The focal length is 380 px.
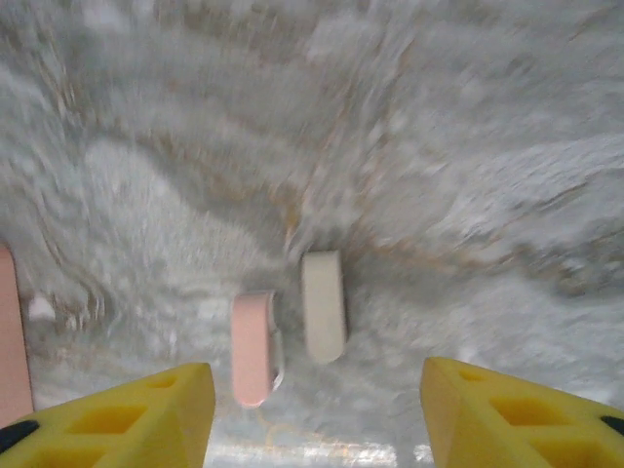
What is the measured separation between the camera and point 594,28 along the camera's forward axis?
24.0 cm

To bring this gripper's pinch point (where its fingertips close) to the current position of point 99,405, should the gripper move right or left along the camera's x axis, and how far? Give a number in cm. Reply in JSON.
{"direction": "left", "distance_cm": 4.1}

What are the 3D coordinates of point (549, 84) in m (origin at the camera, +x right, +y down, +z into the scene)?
(0.152, -0.097, 0.243)

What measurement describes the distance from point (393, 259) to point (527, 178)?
10.0 cm

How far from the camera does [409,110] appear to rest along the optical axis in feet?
0.828

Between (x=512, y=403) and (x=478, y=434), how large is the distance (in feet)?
0.040

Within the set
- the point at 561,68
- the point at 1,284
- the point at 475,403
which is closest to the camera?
the point at 475,403

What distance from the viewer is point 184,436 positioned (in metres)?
0.076

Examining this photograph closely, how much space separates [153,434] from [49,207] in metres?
0.282

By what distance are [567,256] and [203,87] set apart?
10.58 inches

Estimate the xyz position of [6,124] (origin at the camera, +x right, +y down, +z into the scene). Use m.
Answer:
(-0.233, -0.084, 0.286)

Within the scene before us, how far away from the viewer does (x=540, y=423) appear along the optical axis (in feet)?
0.230

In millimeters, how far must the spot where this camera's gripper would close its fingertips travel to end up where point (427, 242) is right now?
175

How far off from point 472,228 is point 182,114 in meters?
0.214

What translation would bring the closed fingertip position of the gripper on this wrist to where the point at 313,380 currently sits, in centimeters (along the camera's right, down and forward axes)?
(-0.1, 6.3, 16.1)

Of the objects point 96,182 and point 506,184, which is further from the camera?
point 96,182

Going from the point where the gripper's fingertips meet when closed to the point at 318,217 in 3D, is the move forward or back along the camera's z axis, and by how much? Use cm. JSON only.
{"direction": "forward", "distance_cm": 16.4}

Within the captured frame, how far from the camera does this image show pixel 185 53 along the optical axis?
0.891 ft

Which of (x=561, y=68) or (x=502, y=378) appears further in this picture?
(x=561, y=68)

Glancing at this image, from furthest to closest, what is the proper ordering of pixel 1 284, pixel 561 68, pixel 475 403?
pixel 1 284
pixel 561 68
pixel 475 403

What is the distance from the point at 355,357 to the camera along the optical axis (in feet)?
0.827

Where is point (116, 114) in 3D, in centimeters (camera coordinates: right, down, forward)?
(-14.4, -8.8, 27.6)

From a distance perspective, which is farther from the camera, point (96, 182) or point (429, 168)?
point (96, 182)

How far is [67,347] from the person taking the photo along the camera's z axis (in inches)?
10.85

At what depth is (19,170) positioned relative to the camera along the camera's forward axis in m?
0.284

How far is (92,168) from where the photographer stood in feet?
0.910
